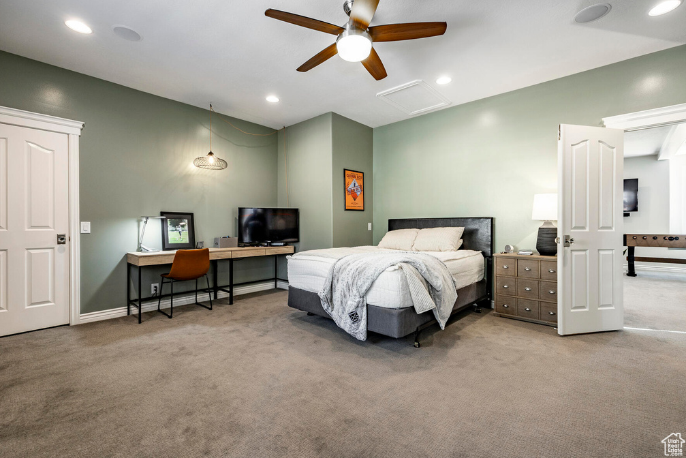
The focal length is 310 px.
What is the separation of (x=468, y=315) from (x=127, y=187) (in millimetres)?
4494

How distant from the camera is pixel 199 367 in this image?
2379mm

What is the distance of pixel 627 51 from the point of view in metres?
3.10

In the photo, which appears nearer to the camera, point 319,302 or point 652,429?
point 652,429

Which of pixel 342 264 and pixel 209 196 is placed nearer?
pixel 342 264

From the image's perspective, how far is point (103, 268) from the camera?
145 inches

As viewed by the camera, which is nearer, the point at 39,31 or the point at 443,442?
the point at 443,442

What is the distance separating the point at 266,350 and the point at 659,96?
4.55m

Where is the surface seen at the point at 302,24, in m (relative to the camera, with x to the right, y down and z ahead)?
(-0.30, -1.49, 2.27)

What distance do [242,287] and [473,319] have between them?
11.3 feet

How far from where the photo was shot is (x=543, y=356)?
2.55m

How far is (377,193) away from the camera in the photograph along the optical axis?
549 cm

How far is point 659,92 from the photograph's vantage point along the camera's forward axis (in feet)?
10.2

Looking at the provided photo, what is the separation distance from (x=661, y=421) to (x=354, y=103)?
4259 millimetres

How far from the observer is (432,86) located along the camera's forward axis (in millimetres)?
3895

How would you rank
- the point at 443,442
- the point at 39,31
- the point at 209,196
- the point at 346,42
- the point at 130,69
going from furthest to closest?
the point at 209,196 → the point at 130,69 → the point at 39,31 → the point at 346,42 → the point at 443,442

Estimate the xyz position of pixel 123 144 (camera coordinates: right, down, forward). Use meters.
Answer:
(-2.72, -1.04, 3.84)

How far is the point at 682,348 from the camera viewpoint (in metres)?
2.64

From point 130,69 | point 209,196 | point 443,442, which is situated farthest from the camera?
point 209,196

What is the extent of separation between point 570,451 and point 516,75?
367cm

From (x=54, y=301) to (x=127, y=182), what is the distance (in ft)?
5.01

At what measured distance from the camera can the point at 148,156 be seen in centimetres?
405

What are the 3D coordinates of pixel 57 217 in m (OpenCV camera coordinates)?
(-3.12, -0.12, 3.38)
